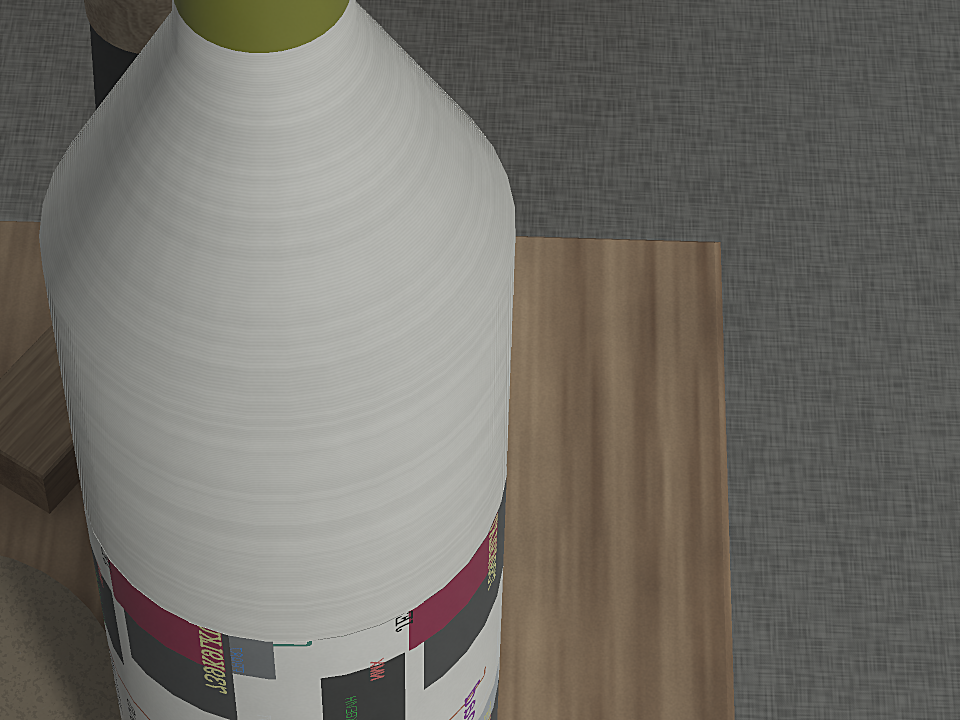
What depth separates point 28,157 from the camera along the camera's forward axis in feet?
6.81

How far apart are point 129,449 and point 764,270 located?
1517 millimetres

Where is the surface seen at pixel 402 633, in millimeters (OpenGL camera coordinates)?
(-16, -55, -580)

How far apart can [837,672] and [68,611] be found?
1.14 m

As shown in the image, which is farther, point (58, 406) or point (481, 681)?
point (58, 406)

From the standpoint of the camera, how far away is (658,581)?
76.1 centimetres

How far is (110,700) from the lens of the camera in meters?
0.73

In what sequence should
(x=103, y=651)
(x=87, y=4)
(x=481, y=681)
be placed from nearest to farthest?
(x=87, y=4)
(x=481, y=681)
(x=103, y=651)

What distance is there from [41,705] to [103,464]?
0.20 meters

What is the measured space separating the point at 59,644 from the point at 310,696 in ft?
0.56

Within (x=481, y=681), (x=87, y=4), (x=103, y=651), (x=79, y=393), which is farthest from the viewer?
(x=103, y=651)

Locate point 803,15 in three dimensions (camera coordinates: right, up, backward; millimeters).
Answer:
(243, 259, -2168)

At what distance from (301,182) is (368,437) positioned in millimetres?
54

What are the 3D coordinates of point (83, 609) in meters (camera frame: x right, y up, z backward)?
(-0.103, -0.065, -0.748)

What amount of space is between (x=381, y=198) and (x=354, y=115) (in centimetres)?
1.6

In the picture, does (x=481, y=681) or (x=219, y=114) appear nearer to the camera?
(x=219, y=114)

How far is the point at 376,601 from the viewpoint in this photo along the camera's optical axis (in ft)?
1.85

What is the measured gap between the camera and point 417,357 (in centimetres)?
51.1

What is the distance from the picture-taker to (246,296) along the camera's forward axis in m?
0.50

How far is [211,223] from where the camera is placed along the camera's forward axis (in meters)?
0.49

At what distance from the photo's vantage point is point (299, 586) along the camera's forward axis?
0.55 metres

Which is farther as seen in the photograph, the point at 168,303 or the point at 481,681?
the point at 481,681

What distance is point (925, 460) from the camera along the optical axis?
1930 millimetres
